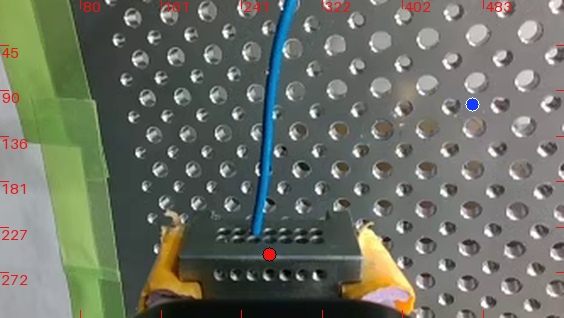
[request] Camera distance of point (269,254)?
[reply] About 4.4 inches.
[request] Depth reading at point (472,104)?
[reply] Estimated at 9.1 inches.
